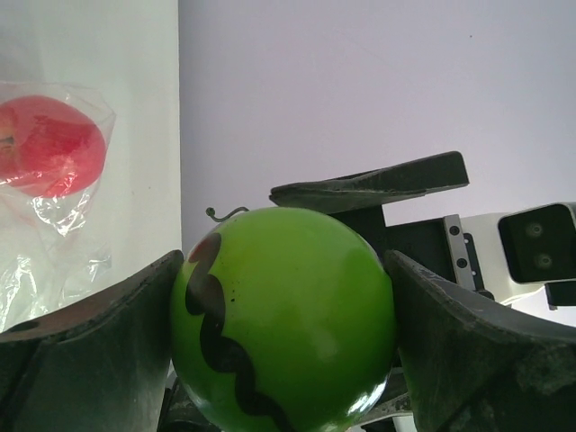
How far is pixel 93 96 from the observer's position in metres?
0.40

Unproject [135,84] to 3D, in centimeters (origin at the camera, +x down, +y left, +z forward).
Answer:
(-19.1, 22.4, 50.0)

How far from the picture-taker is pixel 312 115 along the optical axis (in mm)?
702

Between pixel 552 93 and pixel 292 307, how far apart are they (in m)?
0.78

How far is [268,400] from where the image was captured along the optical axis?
96 millimetres

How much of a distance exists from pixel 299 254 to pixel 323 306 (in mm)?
17

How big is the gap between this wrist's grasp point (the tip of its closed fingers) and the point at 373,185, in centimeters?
6.7

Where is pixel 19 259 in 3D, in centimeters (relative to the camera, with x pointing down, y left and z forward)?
(3.8, 24.0, 30.6)

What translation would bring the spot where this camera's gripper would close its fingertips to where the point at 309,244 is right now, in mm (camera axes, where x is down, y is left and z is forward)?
(-10, -8, -42)

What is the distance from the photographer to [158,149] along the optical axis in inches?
22.85

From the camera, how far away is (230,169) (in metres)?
0.72

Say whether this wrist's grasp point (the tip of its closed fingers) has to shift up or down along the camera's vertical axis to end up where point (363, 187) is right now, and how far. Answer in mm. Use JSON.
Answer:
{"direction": "up", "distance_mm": 33}

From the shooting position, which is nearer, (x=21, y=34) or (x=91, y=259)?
(x=21, y=34)

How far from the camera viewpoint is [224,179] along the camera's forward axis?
2.389 feet

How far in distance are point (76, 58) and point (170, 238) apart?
33.8cm

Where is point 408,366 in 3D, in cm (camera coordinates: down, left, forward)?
(5.2, -4.1, 12.1)

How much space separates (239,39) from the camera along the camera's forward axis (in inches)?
27.43

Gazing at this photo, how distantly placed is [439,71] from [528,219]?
563 millimetres

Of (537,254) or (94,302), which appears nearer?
(94,302)

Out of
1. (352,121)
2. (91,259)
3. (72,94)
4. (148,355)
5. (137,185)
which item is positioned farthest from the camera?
(352,121)

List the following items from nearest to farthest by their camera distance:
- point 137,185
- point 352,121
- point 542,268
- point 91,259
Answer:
point 542,268 < point 91,259 < point 137,185 < point 352,121

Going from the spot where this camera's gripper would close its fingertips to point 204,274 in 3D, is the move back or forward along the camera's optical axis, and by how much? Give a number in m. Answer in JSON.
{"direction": "back", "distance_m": 0.042}

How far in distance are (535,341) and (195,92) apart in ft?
2.45

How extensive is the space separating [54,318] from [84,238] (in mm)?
360

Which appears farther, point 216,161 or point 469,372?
point 216,161

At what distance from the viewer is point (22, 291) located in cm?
30.9

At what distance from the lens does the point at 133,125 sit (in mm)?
500
